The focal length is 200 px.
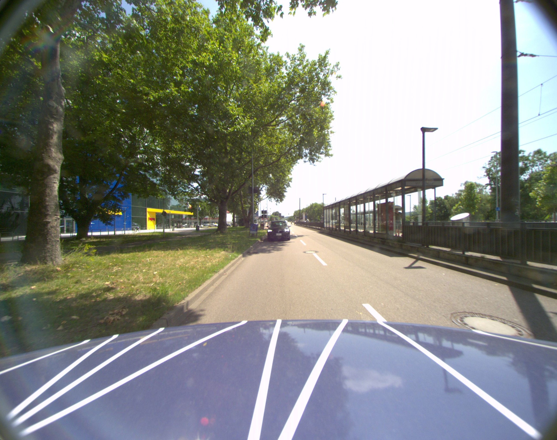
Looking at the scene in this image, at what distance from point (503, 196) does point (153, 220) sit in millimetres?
57017

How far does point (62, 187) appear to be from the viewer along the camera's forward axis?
741 inches

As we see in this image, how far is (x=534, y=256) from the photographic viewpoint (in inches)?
162

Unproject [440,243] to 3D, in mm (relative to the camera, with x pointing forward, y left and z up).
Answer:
(6551, -5379, -707)

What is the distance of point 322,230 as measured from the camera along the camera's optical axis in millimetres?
25385

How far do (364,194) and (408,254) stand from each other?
5608mm

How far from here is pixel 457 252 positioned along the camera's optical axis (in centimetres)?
596

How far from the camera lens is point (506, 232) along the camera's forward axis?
16.1 ft

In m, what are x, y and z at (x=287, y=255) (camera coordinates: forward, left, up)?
(9.39, -0.39, -1.58)

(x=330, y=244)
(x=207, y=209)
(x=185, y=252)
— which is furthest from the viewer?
(x=207, y=209)

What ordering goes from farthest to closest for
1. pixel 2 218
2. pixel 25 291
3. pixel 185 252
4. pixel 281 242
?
pixel 2 218 → pixel 281 242 → pixel 185 252 → pixel 25 291

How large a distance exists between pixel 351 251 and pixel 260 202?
3733 cm

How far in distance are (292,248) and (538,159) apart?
57394 millimetres

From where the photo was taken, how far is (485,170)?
140ft

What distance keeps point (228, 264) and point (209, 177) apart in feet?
49.0

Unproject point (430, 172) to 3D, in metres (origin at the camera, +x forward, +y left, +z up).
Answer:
(8.59, -6.65, 2.18)

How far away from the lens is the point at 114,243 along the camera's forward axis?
1793cm

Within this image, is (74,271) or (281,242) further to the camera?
(281,242)

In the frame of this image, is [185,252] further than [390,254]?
Yes

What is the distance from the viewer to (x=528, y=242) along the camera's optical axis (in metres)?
4.23

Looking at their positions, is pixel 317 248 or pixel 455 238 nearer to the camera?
pixel 455 238

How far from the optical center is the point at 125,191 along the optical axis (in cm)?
2610

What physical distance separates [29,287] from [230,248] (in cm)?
706
